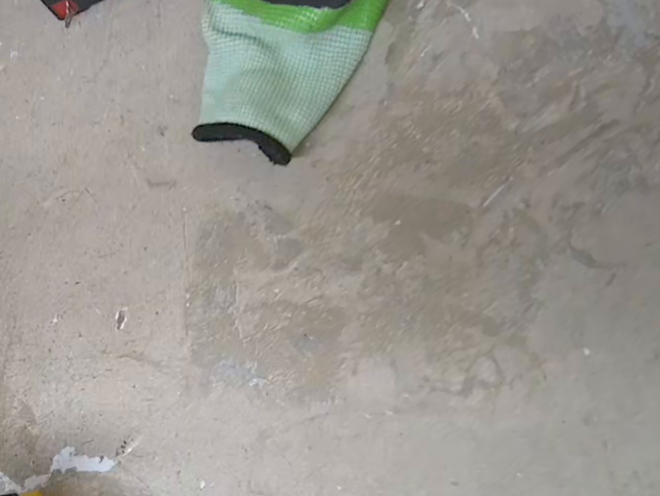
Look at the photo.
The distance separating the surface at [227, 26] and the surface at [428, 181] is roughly four inches.
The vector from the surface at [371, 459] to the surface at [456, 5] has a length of seven inches.
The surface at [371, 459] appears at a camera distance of eleven inches.
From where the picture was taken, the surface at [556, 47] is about twelve inches away.
